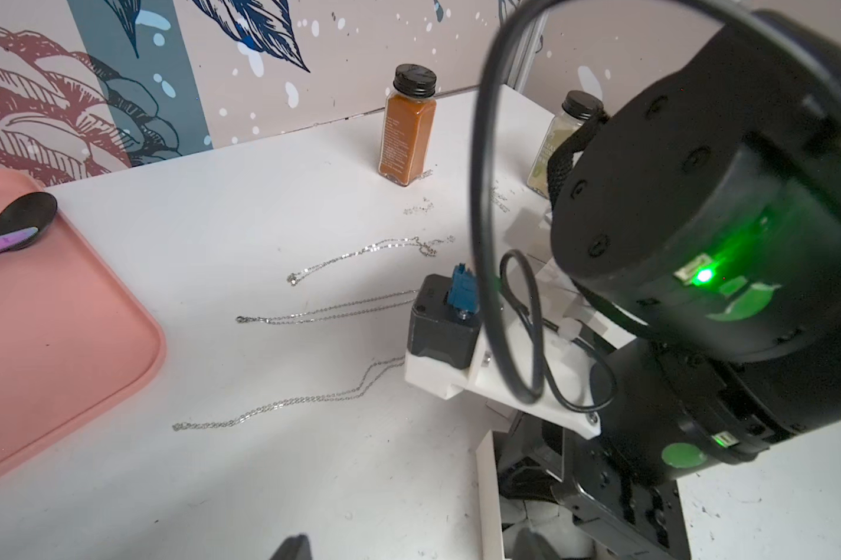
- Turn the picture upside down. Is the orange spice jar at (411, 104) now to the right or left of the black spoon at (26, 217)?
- left
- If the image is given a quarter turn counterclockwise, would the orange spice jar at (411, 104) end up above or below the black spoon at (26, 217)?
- above
